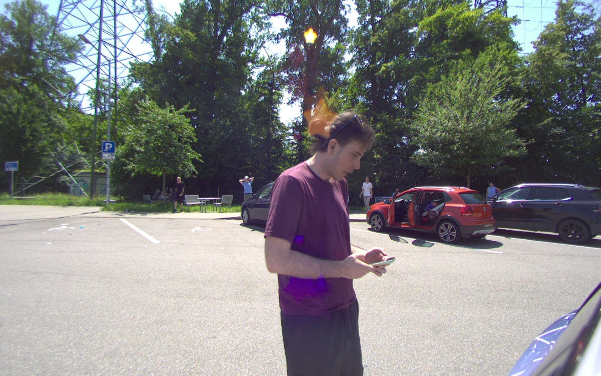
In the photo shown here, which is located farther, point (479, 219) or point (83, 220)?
point (83, 220)

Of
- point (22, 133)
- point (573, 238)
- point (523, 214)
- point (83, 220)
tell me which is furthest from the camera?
point (22, 133)

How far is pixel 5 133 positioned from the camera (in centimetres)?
2558

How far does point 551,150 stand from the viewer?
19.4 metres

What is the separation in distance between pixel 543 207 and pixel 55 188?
5827 centimetres

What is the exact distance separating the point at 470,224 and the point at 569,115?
746 inches

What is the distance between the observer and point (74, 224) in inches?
443

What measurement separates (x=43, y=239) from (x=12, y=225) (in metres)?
4.41

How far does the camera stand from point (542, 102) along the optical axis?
834 inches

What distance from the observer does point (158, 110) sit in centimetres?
1770

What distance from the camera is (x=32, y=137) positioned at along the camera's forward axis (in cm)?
2825

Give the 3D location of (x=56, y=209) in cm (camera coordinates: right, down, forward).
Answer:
(-1292, 130, 1671)

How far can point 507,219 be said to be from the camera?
31.6 ft

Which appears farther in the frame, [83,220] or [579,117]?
[579,117]

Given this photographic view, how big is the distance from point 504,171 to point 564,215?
14.2m

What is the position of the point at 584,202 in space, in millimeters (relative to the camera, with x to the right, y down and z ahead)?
(7664, 461, 8260)

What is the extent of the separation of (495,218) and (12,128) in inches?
1330

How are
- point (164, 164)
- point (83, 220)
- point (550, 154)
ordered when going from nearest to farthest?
1. point (83, 220)
2. point (164, 164)
3. point (550, 154)

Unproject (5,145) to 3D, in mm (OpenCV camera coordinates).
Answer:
(-24545, -3123, 26170)

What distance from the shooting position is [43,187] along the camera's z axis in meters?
43.7

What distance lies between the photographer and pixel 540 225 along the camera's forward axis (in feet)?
29.6

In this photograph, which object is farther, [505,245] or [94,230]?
[94,230]

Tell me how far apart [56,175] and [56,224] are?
4312 centimetres
